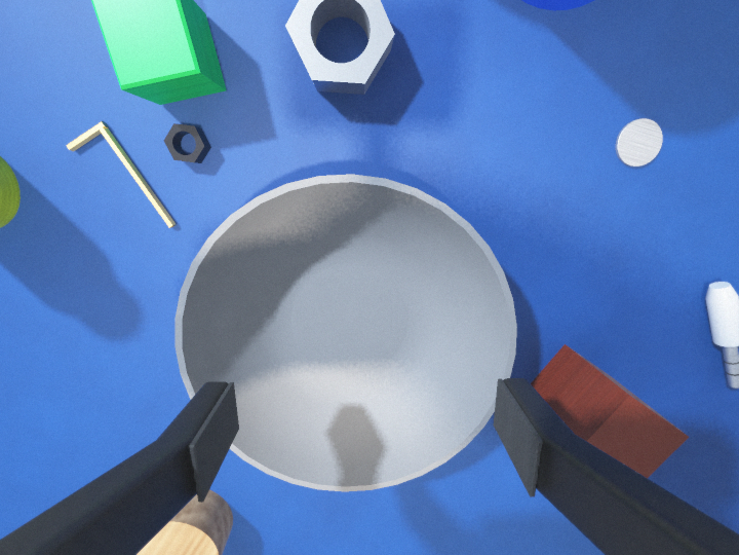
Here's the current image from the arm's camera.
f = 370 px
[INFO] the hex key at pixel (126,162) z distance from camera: 17.9 centimeters
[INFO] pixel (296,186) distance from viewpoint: 14.8 centimeters
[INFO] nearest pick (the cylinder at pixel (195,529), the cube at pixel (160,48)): The cube
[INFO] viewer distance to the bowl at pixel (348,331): 20.2 centimeters
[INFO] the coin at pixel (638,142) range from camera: 18.4 centimeters
